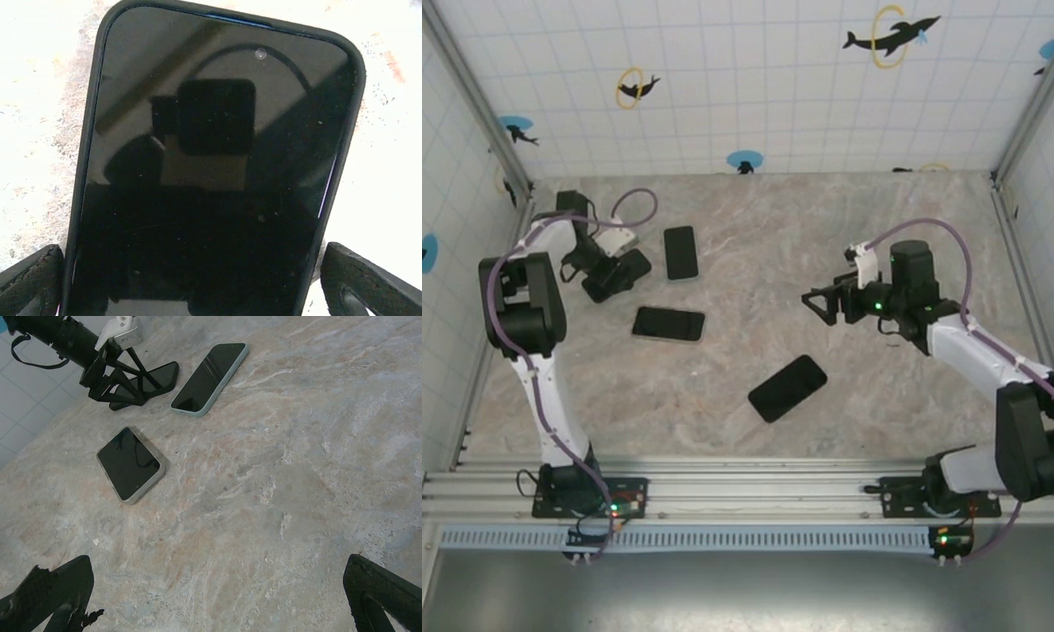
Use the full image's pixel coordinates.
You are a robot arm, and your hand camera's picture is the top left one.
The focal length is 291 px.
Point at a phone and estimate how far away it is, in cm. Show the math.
Position in the image: (204, 166)
Endpoints: (78, 160), (332, 204)
Size in pixels = sqrt((332 - 78)^2 + (204 - 160)^2) = 258 px
Actual size: about 7.8 cm
Depth = focal length * actual size / size in pixels = 291 * 7.8 / 258 = 8.8 cm
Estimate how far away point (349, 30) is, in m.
0.087
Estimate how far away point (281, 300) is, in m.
0.092
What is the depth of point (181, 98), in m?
0.083
